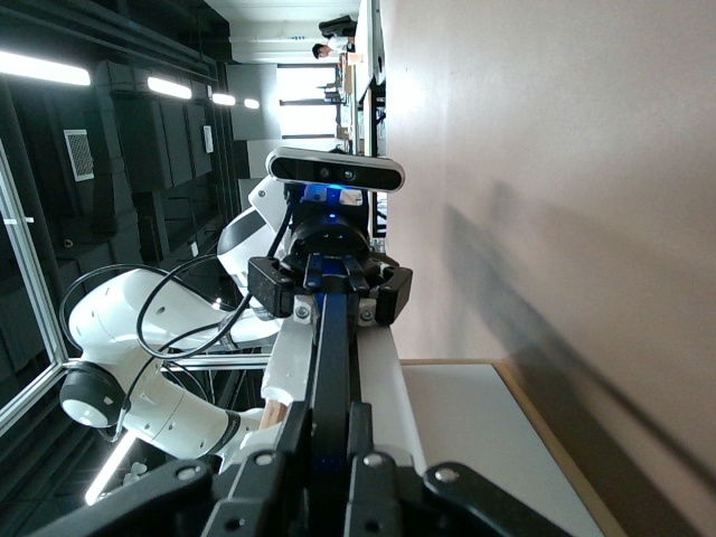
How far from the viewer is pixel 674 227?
188mm

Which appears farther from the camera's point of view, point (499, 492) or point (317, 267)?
point (317, 267)

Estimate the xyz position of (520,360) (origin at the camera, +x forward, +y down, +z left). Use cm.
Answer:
(36.3, 7.6, -13.4)

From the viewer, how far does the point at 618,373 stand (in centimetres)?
23.2

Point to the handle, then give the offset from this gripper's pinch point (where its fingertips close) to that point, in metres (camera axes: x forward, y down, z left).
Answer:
(332, 348), offset (0.033, -0.024, 0.002)

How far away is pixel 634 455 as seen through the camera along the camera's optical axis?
0.219 m

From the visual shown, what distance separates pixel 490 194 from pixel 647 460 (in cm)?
27.3

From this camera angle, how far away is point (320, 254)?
31.8cm

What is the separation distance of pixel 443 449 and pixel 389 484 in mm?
194

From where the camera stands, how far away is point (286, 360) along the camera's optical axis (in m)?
0.246

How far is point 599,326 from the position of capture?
0.248 metres

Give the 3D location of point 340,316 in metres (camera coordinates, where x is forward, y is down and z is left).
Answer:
(0.227, 0.024, 0.011)

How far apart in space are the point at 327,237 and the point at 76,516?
0.238m

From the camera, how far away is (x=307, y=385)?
0.225m

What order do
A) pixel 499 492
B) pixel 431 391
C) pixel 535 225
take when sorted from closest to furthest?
pixel 499 492 → pixel 535 225 → pixel 431 391

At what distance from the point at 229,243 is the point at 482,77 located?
30.6 centimetres

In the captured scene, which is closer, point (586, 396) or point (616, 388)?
point (616, 388)

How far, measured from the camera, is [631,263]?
0.218 metres
